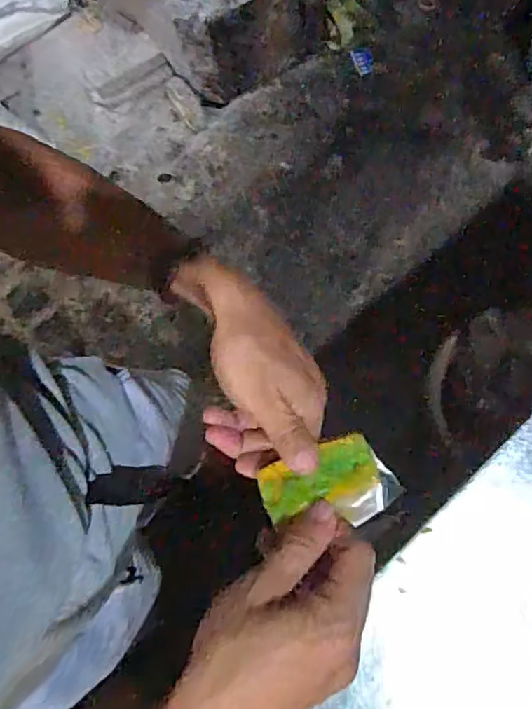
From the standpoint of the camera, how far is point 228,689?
30.5cm

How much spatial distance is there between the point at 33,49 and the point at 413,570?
5.442ft

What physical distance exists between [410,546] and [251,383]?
261 millimetres

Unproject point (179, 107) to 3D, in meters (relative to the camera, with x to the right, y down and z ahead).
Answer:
(-0.236, -0.709, 1.484)

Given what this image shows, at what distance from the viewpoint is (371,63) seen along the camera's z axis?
147.8 cm

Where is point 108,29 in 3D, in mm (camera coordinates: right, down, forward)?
(-452, -959, 1520)

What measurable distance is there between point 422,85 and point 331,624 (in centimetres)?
157.9

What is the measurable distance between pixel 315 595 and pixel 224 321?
15.7 cm

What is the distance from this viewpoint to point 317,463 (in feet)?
1.190

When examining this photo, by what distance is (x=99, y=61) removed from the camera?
4.918 ft

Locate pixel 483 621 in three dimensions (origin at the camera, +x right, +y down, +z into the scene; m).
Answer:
(0.191, 0.217, 0.506)

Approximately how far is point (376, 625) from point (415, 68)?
4.842 ft

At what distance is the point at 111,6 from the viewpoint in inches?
58.53

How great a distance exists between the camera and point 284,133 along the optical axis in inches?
58.18

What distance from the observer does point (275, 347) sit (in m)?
0.352

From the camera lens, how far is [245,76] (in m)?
1.325

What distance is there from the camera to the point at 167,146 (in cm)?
152.3

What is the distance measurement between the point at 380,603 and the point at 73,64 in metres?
1.568
